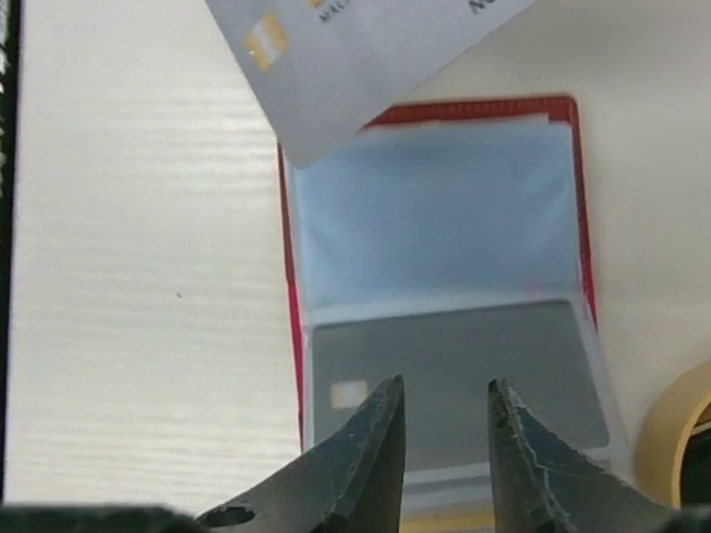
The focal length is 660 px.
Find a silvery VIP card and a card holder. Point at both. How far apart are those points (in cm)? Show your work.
Silvery VIP card: pixel (344, 20), depth ≈ 12.8 cm
Card holder: pixel (439, 274), depth ≈ 21.7 cm
Gap in the image plane ≈ 4.7 cm
Depth gap = 21.7 - 12.8 = 8.9 cm
Straight-line distance = sqrt(gap in the image plane^2 + depth gap^2) = sqrt(4.7^2 + 8.9^2) = 10.1 cm
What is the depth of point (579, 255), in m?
0.223
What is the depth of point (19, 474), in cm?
21.8
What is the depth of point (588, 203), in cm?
23.2
